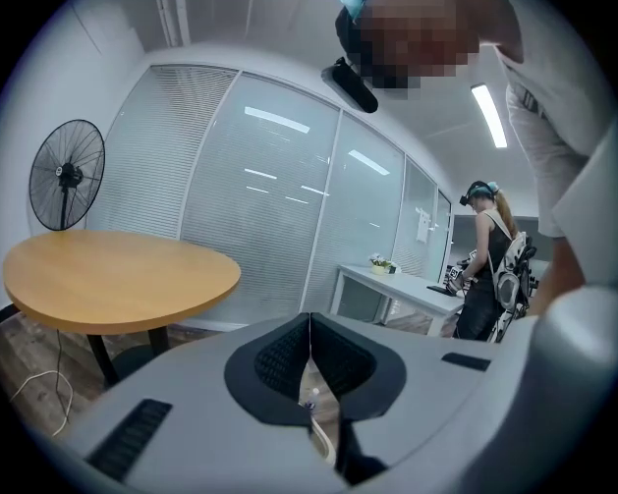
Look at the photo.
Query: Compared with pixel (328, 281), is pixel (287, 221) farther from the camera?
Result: no
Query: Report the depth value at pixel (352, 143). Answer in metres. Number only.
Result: 1.31
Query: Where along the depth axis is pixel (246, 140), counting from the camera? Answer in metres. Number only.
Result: 0.97
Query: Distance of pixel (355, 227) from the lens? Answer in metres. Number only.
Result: 1.44
